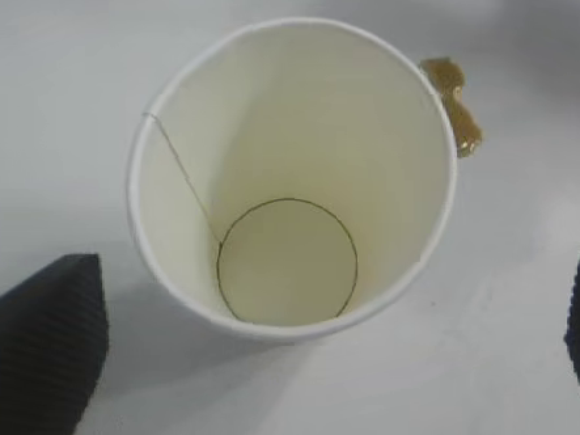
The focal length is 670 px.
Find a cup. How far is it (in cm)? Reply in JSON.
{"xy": [291, 180], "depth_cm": 28.7}
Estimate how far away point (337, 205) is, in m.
0.294
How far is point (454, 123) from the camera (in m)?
0.321
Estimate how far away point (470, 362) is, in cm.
28.3
